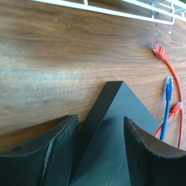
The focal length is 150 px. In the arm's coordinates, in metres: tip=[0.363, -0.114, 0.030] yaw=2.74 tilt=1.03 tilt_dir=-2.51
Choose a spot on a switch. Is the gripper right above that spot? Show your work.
Switch: at (114, 128)
Where the gripper would land: (100, 119)
Error right in the picture ≈ 0.014 m
Error up in the picture ≈ -0.009 m
Picture right, in the arm's axes = (cos(yaw), sin(yaw)) = (cos(2.74), sin(2.74)) = (-0.920, 0.391)
Picture up, in the arm's axes = (-sin(yaw), cos(yaw)) = (-0.391, -0.920)
Move = error right × picture right + error up × picture up = 0.014 × (-0.920, 0.391) + (-0.009) × (-0.391, -0.920) = (-0.009, 0.014) m
Target = tip + move = (0.363, -0.114) + (-0.009, 0.014) = (0.354, -0.100) m
Distance to move = √((-0.009)² + 0.014²) = 0.017 m
Lined up (within 0.02 m)? 0.017 < 0.02, so yes
